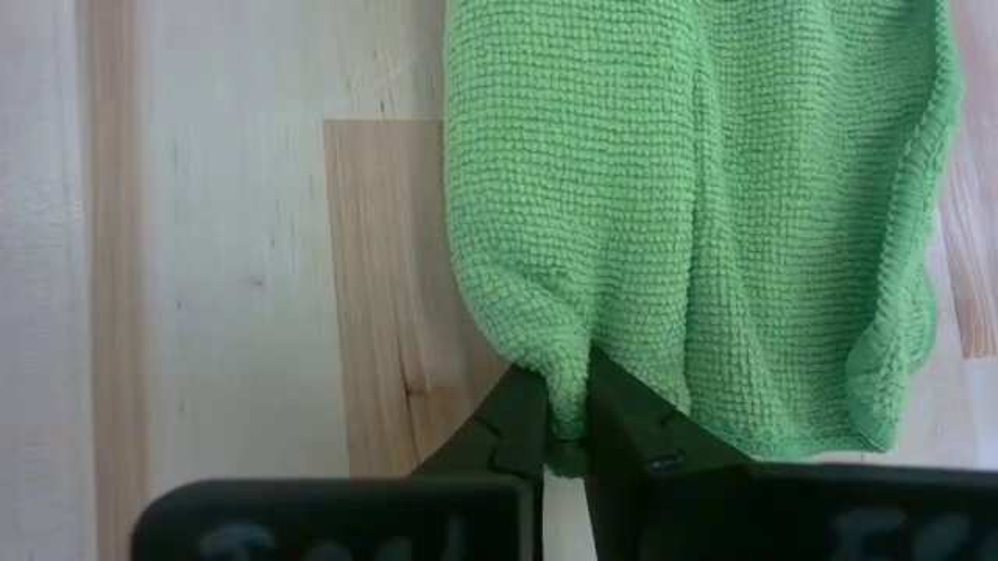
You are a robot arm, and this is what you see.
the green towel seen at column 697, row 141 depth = 0.11 metres.
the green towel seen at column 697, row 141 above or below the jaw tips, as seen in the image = Above.
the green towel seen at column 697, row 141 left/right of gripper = Right.
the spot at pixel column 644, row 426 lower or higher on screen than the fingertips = Lower.
